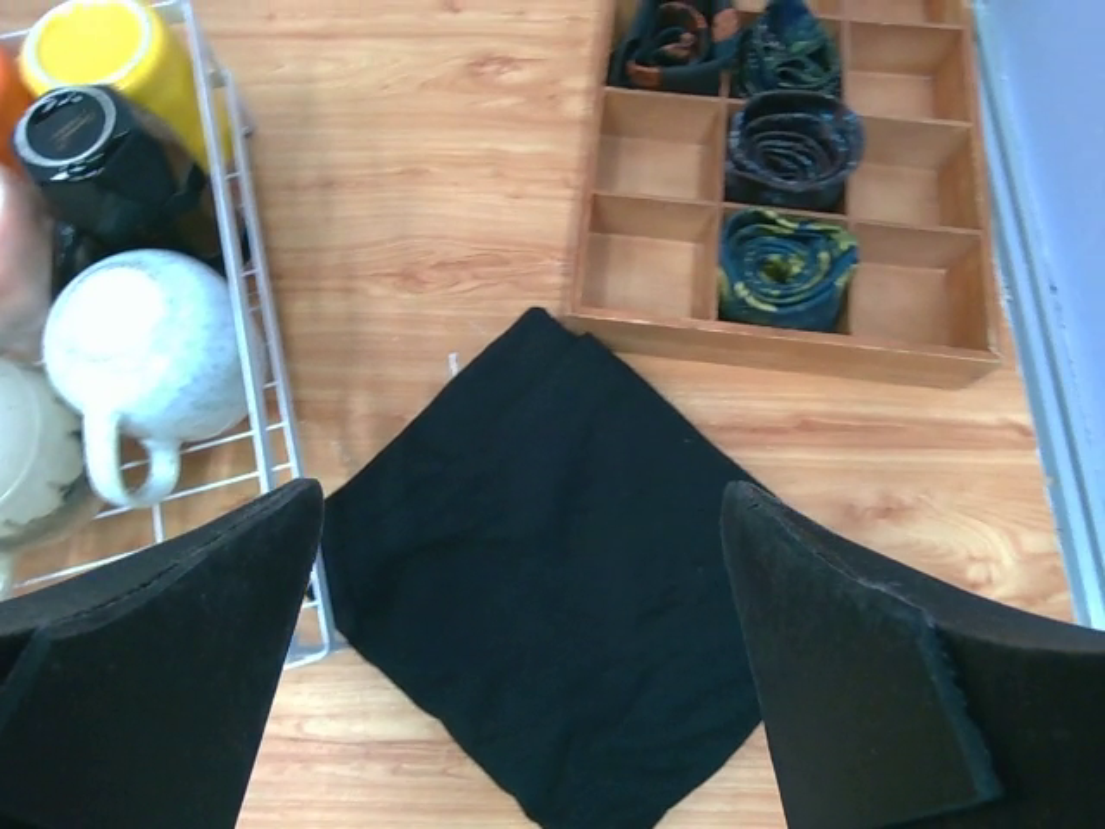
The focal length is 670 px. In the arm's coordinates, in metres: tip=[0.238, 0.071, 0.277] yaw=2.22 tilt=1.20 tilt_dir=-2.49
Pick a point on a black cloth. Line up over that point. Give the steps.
Black cloth: pixel (536, 536)
Where the gripper would land: (539, 586)
Offset right in the image ≈ -0.003 m
Offset up in the image ≈ 0.027 m
Image right, in the arm's axes = (cos(yaw), sin(yaw)) = (cos(2.22), sin(2.22)) = (-0.605, 0.797)
Image up, in the arm's axes = (-sin(yaw), cos(yaw)) = (-0.797, -0.605)
Move = offset right × image right + offset up × image up = -0.003 × (-0.605, 0.797) + 0.027 × (-0.797, -0.605) = (-0.020, -0.019) m
Target = tip + move = (0.238, 0.071) + (-0.020, -0.019) = (0.218, 0.052) m
Distance to move = √((-0.020)² + (-0.019)²) = 0.028 m
Lined up to begin with (within 0.02 m)? 0.028 ≥ 0.02, so no
